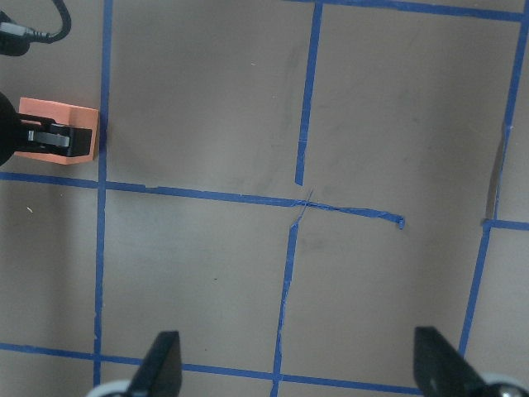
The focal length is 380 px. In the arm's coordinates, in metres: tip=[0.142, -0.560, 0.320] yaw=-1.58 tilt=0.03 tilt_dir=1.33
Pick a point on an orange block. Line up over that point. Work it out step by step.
Orange block: pixel (83, 117)
Spot straight below the gripper: (284, 217)
Error right in the picture: about -0.225 m
Error up in the picture: about 0.124 m
Picture right, in the arm's axes = (cos(yaw), sin(yaw)) = (cos(-1.58), sin(-1.58)) = (-0.009, -1.000)
Picture up, in the arm's axes = (-sin(yaw), cos(yaw)) = (1.000, -0.009)
Move = error right * picture right + error up * picture up = -0.225 * (-0.009, -1.000) + 0.124 * (1.000, -0.009) = (0.126, 0.224) m
Goal = tip + move = (0.142, -0.560) + (0.126, 0.224) = (0.268, -0.336) m
Length of the move = sqrt(0.126^2 + 0.224^2) = 0.257 m
Already lined up (within 0.02 m)? 0.257 >= 0.02, so no
